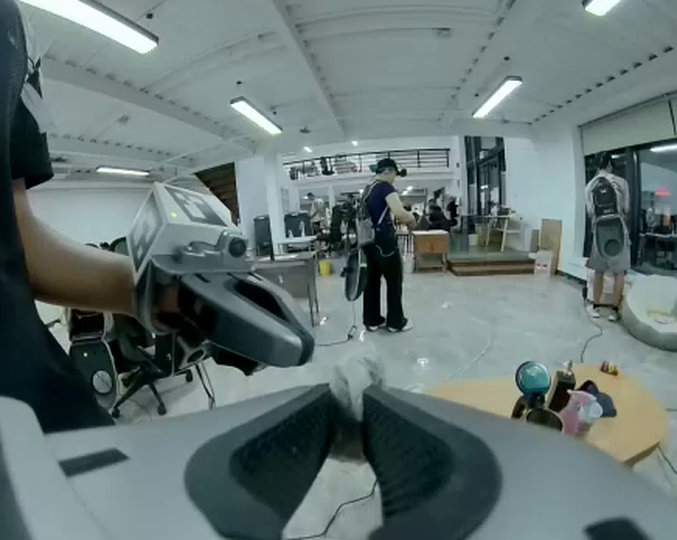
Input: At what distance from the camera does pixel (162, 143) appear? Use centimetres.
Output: 340.5 centimetres
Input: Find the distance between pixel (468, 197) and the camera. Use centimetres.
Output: 468.9 centimetres
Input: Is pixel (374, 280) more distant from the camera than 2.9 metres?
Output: no
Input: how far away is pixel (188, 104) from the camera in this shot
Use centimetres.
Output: 250.0 centimetres
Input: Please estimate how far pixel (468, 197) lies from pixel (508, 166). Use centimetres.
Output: 119.4 centimetres
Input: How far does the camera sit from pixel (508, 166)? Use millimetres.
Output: 4224 millimetres
